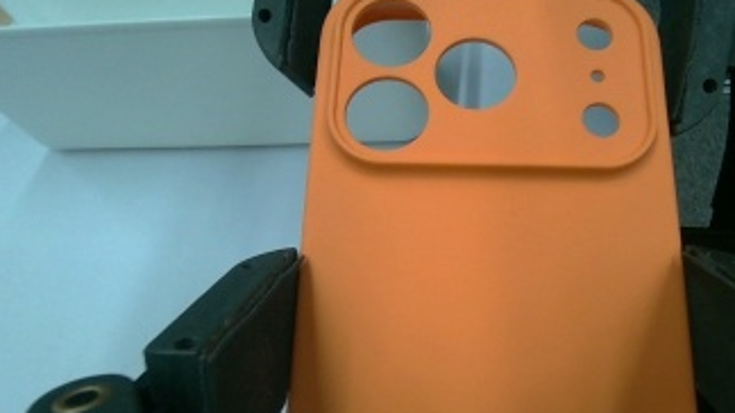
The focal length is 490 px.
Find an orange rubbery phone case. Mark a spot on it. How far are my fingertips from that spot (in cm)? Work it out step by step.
Where the fingertips would meet: pixel (480, 280), depth ≈ 11.4 cm
Orange rubbery phone case: pixel (493, 402), depth ≈ 7.9 cm
Forward = object depth − fingertip depth = 7.9 − 11.4 = -3.5 cm
Right of the fingertips ≈ -0.1 cm
Down from the fingertips ≈ 1.7 cm
Straight-line distance = √(forward² + right² + down²) = √((-3.5)² + (-0.1)² + 1.7²) = 3.9 cm
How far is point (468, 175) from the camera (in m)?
0.089
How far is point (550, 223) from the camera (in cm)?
8.7
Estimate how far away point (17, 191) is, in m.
0.311
